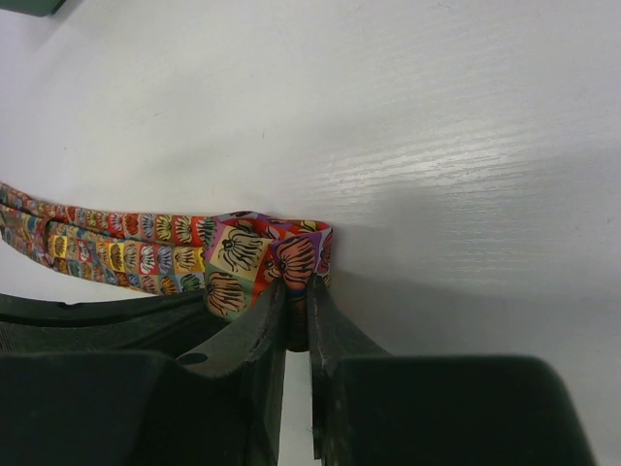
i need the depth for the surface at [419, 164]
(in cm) ~13.6cm.
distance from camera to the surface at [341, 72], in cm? ~15.3cm.
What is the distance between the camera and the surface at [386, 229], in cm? ~14.8cm.
